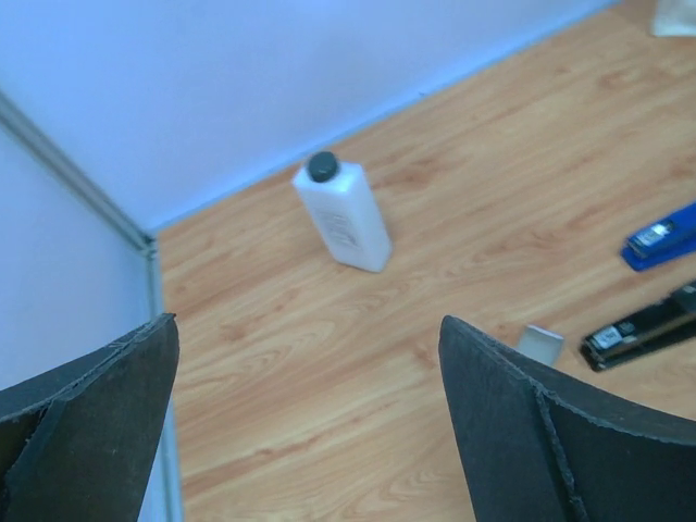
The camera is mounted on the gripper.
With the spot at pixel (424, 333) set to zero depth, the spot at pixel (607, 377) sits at -3.2 inches.
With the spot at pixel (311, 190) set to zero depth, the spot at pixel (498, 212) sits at 4.3 inches.
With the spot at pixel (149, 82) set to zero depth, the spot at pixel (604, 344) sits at -7.6 inches.
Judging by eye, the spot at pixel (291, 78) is 28.5 inches from the camera.
